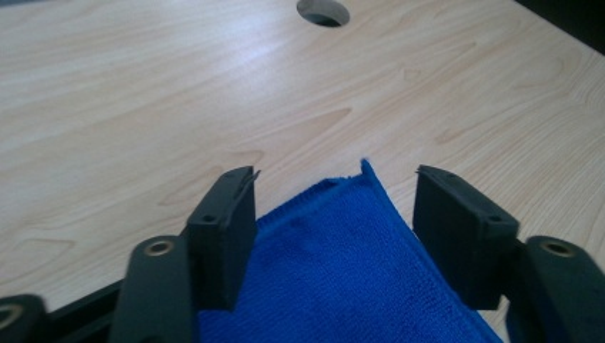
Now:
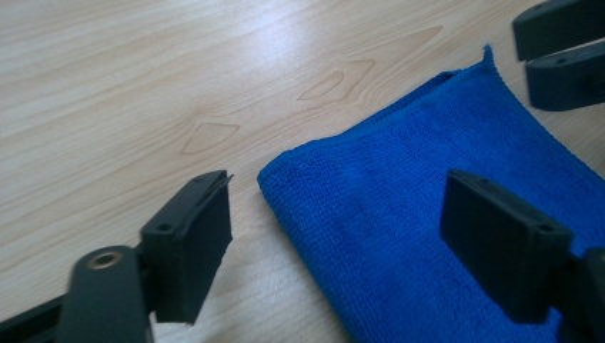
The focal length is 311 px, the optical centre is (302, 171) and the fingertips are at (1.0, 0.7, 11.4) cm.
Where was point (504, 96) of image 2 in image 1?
[388, 211]
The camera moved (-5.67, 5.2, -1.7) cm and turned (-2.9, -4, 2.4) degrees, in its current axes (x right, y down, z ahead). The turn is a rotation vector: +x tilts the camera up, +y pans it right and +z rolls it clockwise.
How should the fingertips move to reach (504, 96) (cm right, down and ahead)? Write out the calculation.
In image 1: (388, 211)
Lens distortion: small
With the camera's turn undone = (388, 211) rotated by (2.9, 4, -2.4) degrees = (413, 192)
Disparity in y = 192 - 96 = 96 px
Pixels from centre = 192 - 171 = 21 px
Depth = (focal length × move down - pixels from centre × move ahead) / disparity = (311 × 5.2 - 21 × (-1.7)) / 96 = (1617.2 - (-35.7)) / 96 = 1652.9 / 96 = 17.2 cm
Right of the camera = (x - centre x) × depth / focal length = (504 - 302) × 17.2 / 311 = 11.2 cm
Down from the camera = (y - centre y) × depth / focal length = (96 - 171) × 17.2 / 311 = -4.1 cm
Offset = (right, down, depth) - fingertips = (11.2, -4.1, 17.2) - (1.0, 0.7, 11.4) = (10.2, -4.8, 5.8) cm
Between the fingers? no
